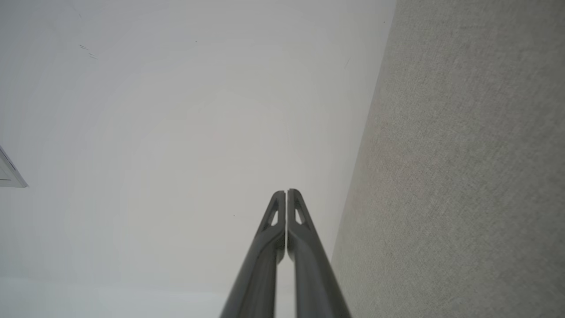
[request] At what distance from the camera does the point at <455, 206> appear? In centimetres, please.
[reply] 17.5 centimetres.
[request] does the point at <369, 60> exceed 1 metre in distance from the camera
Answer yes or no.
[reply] No.
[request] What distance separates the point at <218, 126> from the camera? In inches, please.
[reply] 20.3 inches.
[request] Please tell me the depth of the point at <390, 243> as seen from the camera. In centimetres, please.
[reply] 27.1 centimetres.
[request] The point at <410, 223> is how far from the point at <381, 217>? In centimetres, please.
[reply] 7.2 centimetres.
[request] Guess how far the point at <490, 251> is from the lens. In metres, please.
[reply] 0.144 metres.
